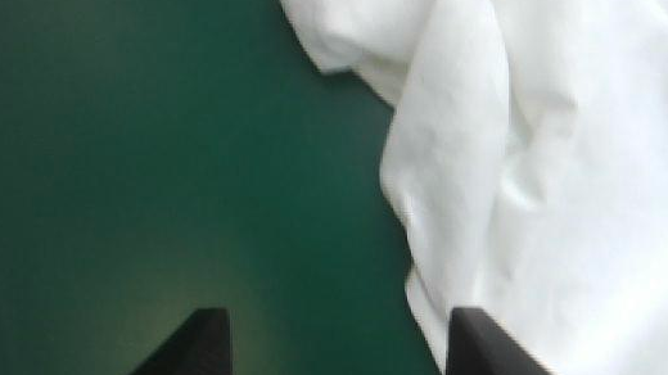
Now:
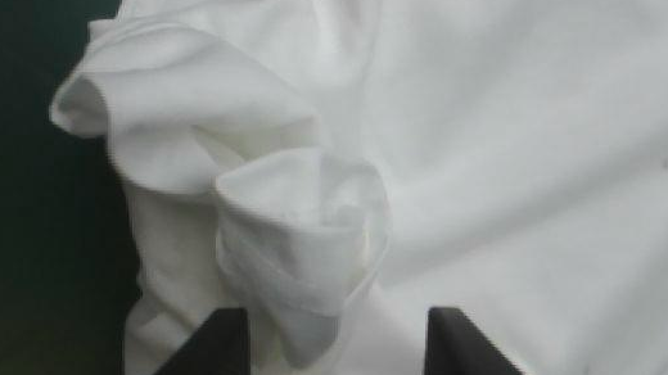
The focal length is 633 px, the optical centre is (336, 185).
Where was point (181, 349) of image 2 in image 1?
on the gripper
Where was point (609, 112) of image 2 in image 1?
out of view
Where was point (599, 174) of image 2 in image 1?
out of view
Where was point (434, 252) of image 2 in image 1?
out of view
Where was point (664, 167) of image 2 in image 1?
out of view
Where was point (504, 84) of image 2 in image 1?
out of view
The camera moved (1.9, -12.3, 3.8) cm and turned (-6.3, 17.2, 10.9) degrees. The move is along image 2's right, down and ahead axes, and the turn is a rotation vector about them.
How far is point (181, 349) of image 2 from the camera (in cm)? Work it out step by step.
In image 1: it moves with the camera, so can't triangulate
Depth by eye ≈ 9.8 cm
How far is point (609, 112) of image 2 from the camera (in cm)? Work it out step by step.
In image 1: out of view, so can't triangulate
Depth by eye ≈ 21.1 cm
